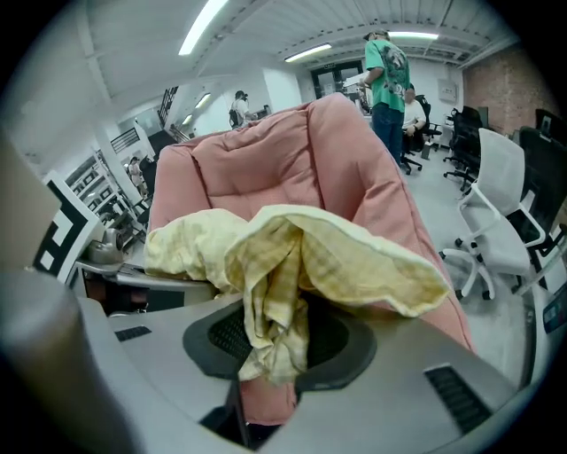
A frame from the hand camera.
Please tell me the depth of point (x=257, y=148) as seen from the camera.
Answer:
0.330 m
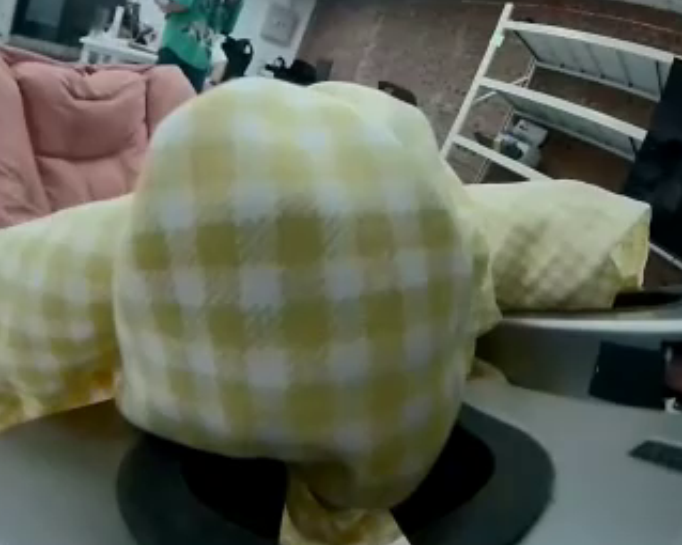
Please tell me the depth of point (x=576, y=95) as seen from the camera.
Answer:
1.793 m
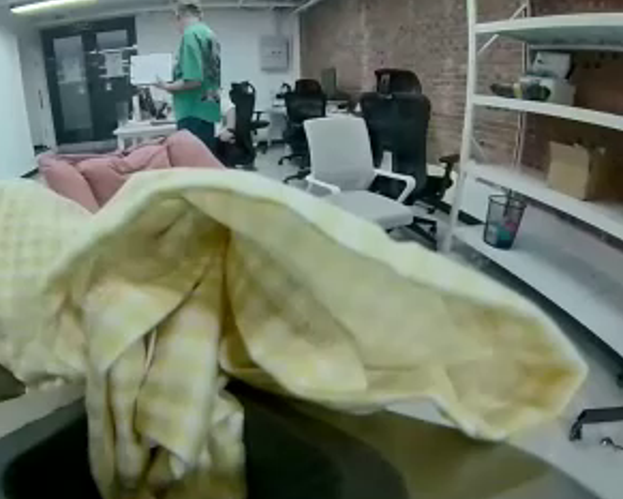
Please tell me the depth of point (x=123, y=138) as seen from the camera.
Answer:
2.379 m
